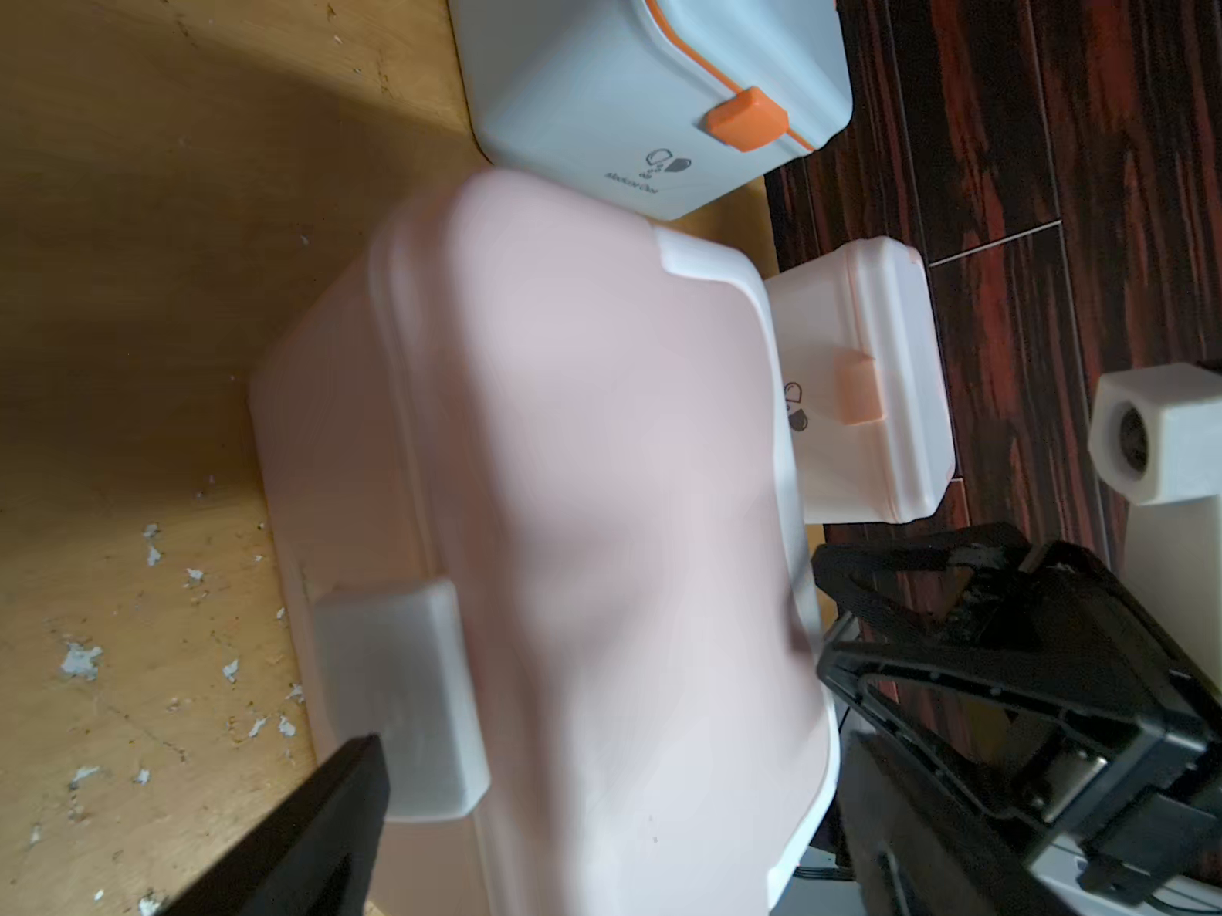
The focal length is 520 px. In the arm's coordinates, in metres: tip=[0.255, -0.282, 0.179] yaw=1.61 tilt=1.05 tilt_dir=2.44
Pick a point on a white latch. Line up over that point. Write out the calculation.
White latch: pixel (397, 698)
Where the gripper would land: (525, 742)
Error right in the picture ≈ -0.016 m
Error up in the picture ≈ 0.009 m
Picture right, in the arm's axes = (cos(yaw), sin(yaw)) = (cos(1.61), sin(1.61)) = (-0.039, 0.999)
Picture up, in the arm's axes = (-sin(yaw), cos(yaw)) = (-0.999, -0.039)
Move = error right * picture right + error up * picture up = -0.016 * (-0.039, 0.999) + 0.009 * (-0.999, -0.039) = (-0.008, -0.016) m
Target = tip + move = (0.255, -0.282) + (-0.008, -0.016) = (0.247, -0.298) m
Length of the move = sqrt((-0.008)^2 + (-0.016)^2) = 0.018 m
Lined up before moving (within 0.02 m)? 0.018 < 0.02, so yes
